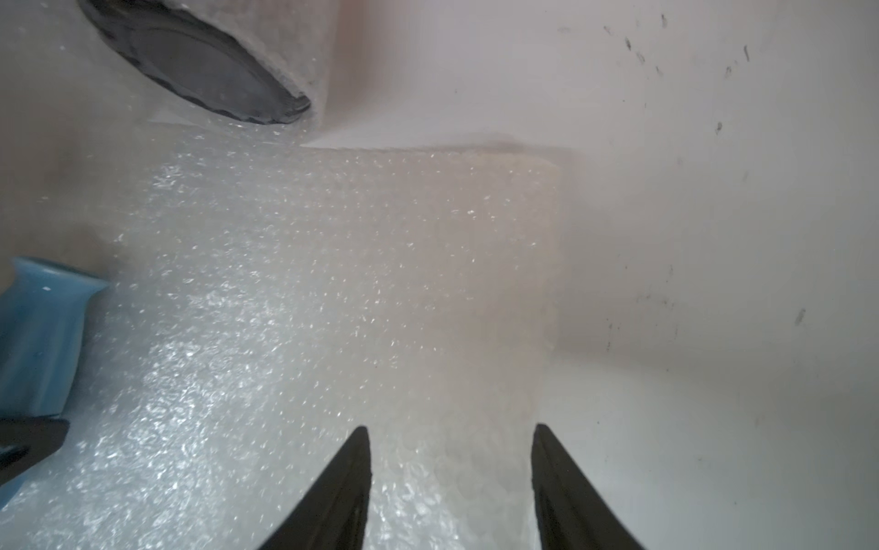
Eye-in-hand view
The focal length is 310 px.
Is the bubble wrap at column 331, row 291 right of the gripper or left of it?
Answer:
left
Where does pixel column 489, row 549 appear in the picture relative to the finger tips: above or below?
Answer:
below
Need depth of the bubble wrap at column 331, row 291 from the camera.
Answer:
0.209 m
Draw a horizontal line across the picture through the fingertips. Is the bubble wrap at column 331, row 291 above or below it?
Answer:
above
